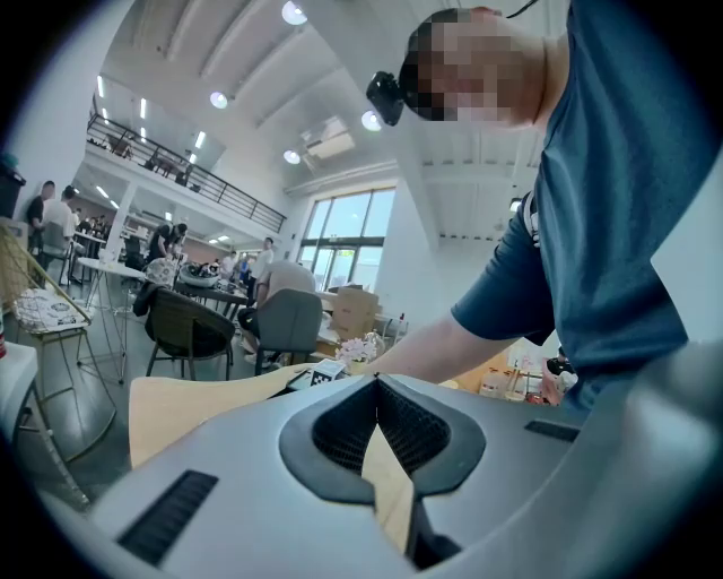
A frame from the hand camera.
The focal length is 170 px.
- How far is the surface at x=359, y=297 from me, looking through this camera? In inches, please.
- About 102.4 in
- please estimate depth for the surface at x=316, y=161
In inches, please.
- About 196.2 in
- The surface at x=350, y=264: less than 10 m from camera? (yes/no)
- Yes
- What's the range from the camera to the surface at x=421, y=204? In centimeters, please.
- About 228.4 cm
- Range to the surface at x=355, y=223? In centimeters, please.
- About 493.2 cm
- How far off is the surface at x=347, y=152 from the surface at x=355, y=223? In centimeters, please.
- About 233.9 cm
